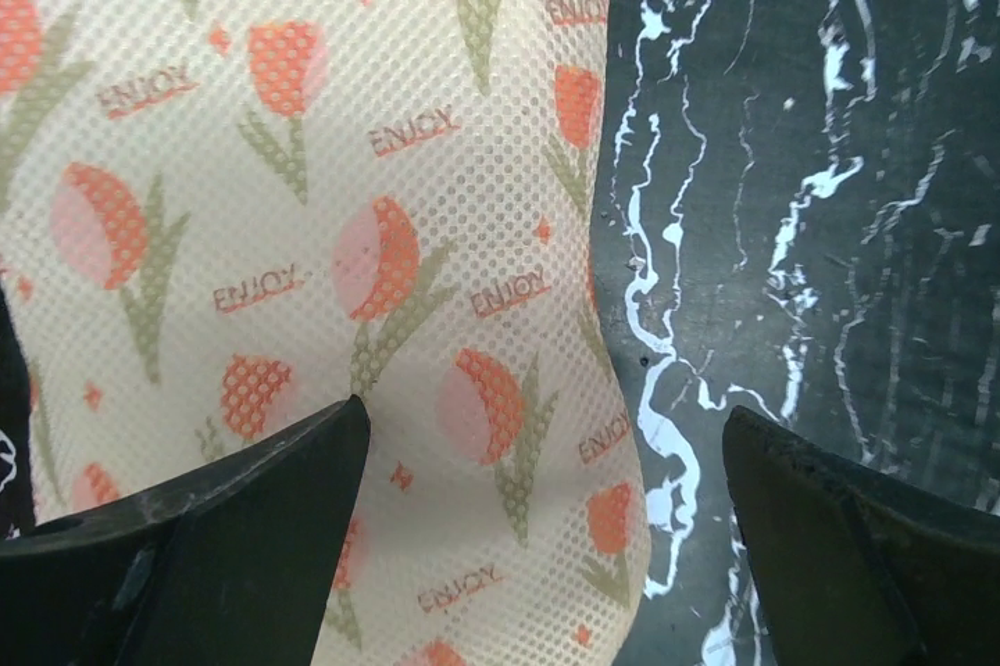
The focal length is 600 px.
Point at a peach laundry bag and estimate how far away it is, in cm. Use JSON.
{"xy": [285, 176], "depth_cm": 14.3}
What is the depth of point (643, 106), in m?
0.20
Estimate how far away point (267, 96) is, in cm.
14.2
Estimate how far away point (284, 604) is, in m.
0.10
